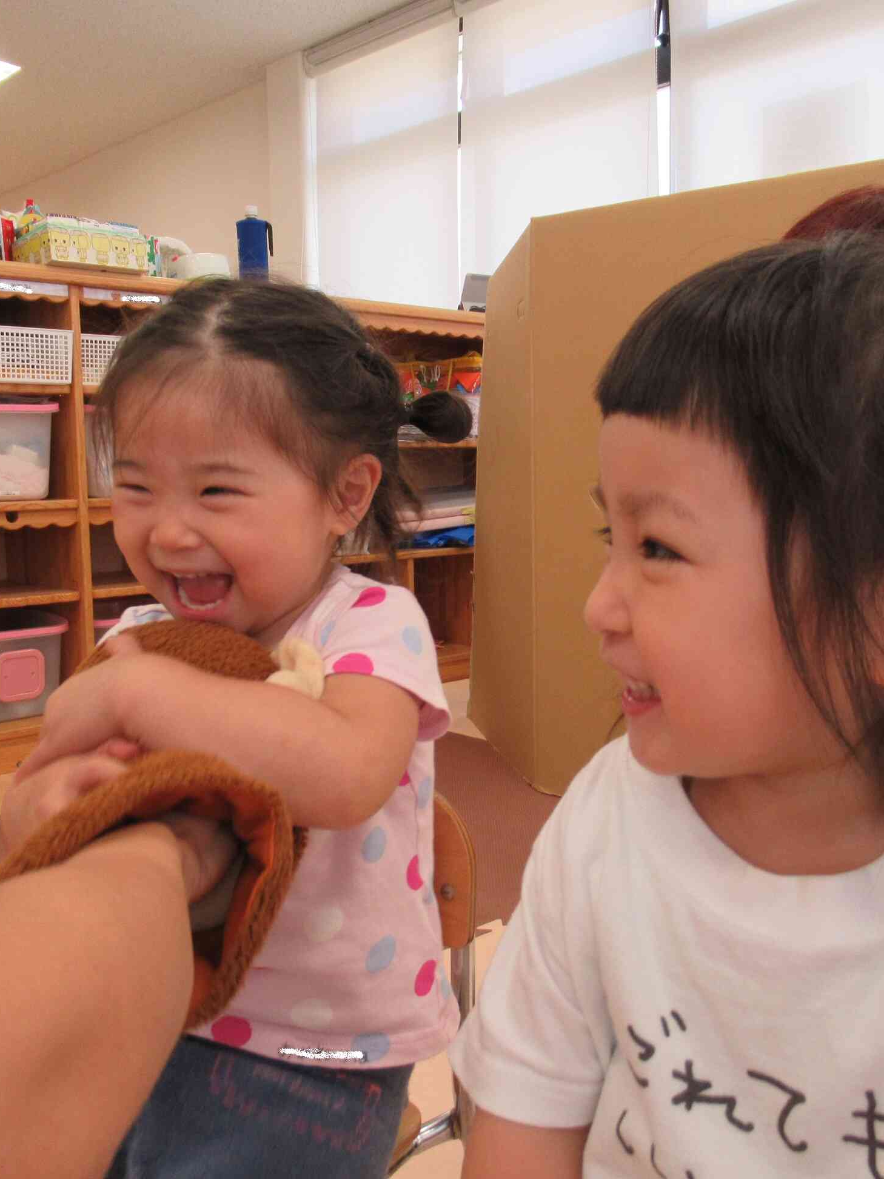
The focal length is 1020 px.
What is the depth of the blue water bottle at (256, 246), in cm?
265.0
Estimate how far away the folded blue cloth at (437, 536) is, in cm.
326.2
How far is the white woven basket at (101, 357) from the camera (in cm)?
243.9
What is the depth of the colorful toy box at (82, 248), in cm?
238.7
